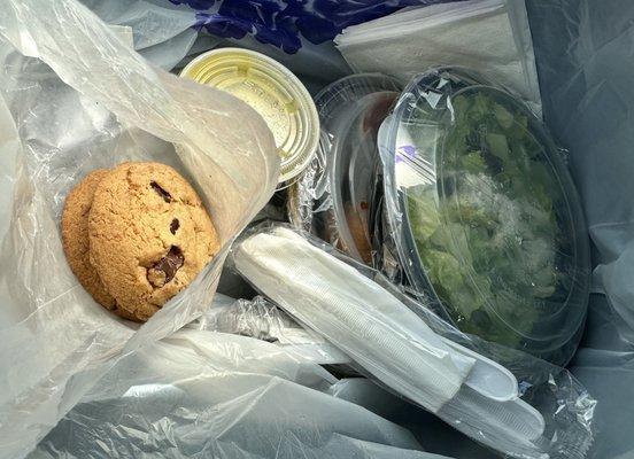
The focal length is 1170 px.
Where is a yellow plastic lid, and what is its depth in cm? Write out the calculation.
Pixel: (265, 100)
Endpoints: (213, 49), (315, 150)
Size in pixels = sqrt((315 - 213)**2 + (150 - 49)**2) = 144 px
Physical size ~ 8.0 cm
Depth = focal length * physical size / size in pixels = 1170 * 8.0 / 144 = 65.0 cm
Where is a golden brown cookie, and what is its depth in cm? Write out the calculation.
Pixel: (148, 235)
Endpoints: (146, 163), (149, 317)
Size in pixels = sqrt((149 - 146)**2 + (317 - 163)**2) = 154 px
Physical size ~ 7.4 cm
Depth = focal length * physical size / size in pixels = 1170 * 7.4 / 154 = 56.2 cm
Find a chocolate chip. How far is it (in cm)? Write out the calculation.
Pixel: (165, 267)
Endpoints: (152, 284), (182, 250)
Size in pixels = sqrt((182 - 152)**2 + (284 - 250)**2) = 45 px
Physical size ~ 2.2 cm
Depth = focal length * physical size / size in pixels = 1170 * 2.2 / 45 = 57.2 cm
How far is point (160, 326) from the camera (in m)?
0.535
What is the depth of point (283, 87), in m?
0.655
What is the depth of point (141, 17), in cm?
62.8
